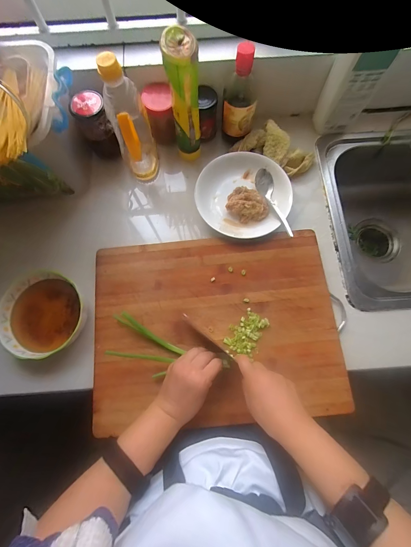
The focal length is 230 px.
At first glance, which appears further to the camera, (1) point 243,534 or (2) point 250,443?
(2) point 250,443

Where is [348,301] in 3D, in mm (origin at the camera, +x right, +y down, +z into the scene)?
(287, 57, 469)

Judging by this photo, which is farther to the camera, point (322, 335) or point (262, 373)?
point (322, 335)

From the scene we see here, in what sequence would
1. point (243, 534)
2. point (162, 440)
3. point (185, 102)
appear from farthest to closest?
point (185, 102) → point (162, 440) → point (243, 534)

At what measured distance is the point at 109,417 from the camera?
0.41 m

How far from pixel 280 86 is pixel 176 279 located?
516 millimetres

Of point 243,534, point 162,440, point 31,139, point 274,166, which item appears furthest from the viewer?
point 274,166

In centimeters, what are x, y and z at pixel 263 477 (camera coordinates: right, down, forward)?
(7.3, 25.6, 29.3)

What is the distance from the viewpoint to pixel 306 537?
0.20 metres

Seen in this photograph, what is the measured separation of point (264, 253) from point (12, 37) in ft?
2.06

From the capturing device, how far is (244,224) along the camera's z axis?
0.51 meters

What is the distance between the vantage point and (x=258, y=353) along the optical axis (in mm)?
426

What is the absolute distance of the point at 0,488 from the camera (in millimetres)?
479

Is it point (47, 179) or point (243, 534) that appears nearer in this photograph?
point (243, 534)

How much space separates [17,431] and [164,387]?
417 mm

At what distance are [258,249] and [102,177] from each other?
0.43 meters

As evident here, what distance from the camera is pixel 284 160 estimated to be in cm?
52.1

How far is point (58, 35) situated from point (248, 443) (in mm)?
800

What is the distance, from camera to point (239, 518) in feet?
0.68

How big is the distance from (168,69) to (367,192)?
2.054 feet

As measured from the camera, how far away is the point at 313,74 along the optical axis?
511 millimetres

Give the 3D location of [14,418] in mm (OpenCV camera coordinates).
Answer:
(-419, 319, 513)

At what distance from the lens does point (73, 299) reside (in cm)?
45.8
